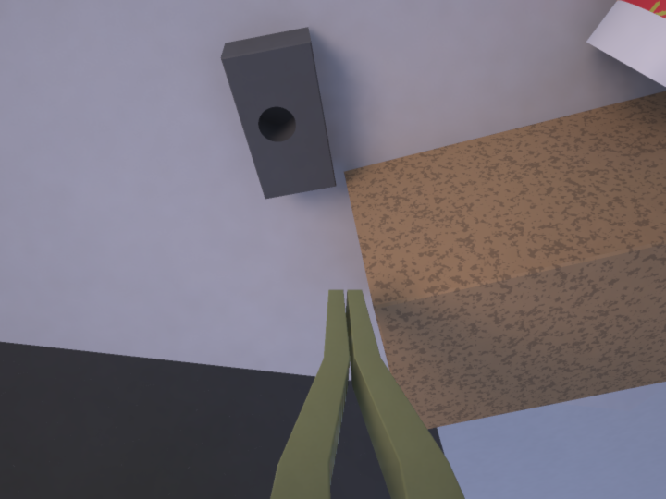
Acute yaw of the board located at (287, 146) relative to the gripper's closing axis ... 79°
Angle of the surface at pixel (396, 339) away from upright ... 90°
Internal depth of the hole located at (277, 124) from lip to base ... 1.6 centimetres
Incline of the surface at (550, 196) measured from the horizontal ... 90°
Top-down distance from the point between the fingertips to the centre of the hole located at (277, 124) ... 2.8 centimetres
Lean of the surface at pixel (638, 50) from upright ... 25°
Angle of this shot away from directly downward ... 42°
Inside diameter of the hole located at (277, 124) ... 1.5 centimetres
